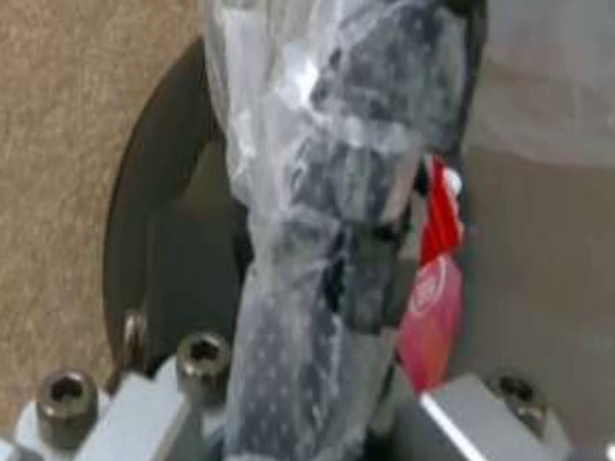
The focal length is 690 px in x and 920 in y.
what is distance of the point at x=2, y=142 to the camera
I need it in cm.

33.9

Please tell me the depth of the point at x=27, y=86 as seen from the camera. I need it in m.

0.346

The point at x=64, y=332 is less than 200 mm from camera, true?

No.

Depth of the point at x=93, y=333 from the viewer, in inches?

13.3

